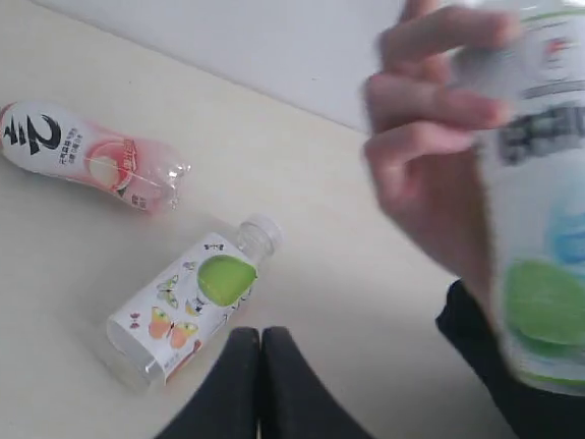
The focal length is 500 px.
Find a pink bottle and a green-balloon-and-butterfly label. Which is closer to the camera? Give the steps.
Pink bottle: pixel (41, 136), depth: about 44.6 cm
Green-balloon-and-butterfly label: pixel (174, 315), depth: about 36.9 cm
Depths: 36.9 < 44.6
Answer: green-balloon-and-butterfly label
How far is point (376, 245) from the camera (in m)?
0.52
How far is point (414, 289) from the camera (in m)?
0.50
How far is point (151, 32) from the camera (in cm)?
60.8
